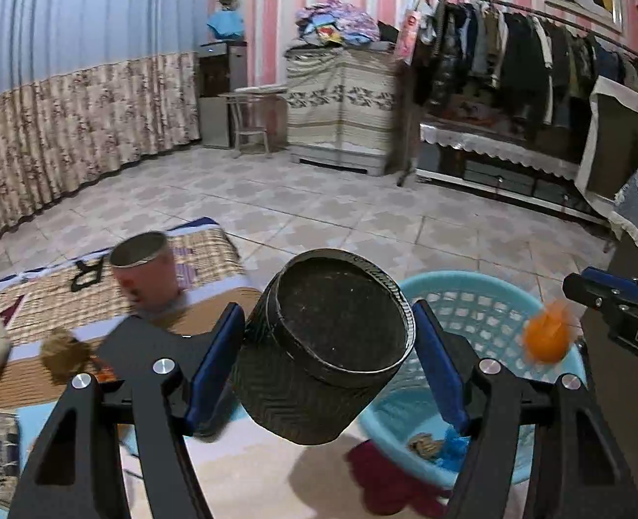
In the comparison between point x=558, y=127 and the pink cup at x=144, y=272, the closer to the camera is the pink cup at x=144, y=272.
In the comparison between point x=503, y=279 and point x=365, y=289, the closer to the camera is point x=365, y=289.
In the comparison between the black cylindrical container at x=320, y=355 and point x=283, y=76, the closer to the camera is the black cylindrical container at x=320, y=355.
